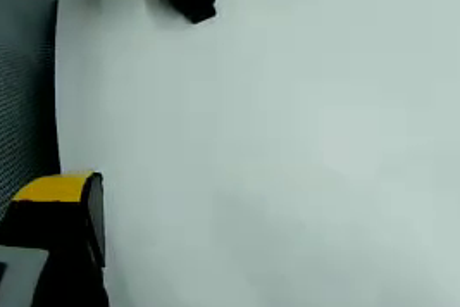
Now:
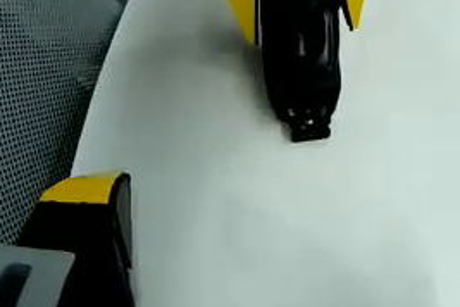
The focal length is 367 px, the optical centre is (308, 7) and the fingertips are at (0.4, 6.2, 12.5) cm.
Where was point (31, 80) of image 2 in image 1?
out of view
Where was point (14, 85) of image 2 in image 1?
out of view
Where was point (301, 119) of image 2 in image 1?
[194, 10]
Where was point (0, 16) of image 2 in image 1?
out of view
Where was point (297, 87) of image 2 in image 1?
out of view
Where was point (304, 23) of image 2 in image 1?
out of view
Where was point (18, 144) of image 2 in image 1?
out of view
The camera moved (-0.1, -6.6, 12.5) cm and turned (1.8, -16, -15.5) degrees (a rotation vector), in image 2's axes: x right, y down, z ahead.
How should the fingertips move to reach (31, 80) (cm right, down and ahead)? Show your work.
In image 1: out of view, so can't triangulate
Depth by eye ≈ 20.1 cm
Right of the camera ≈ -19.5 cm
Down from the camera ≈ 5.1 cm
From the fingertips = (right, down, depth) - fingertips = (-19.5, 5.1, 20.1) - (0.4, 6.2, 12.5) = (-19.9, -1.1, 7.6) cm
Between the fingers? no
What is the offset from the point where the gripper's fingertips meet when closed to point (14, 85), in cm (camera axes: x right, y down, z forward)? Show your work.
In image 1: out of view, so can't triangulate
Depth by eye ≈ 18.3 cm
Right of the camera ≈ -19.7 cm
Down from the camera ≈ 5.2 cm
From the fingertips = (right, down, depth) - fingertips = (-19.7, 5.2, 18.3) - (0.4, 6.2, 12.5) = (-20.1, -1.0, 5.8) cm
Between the fingers? no
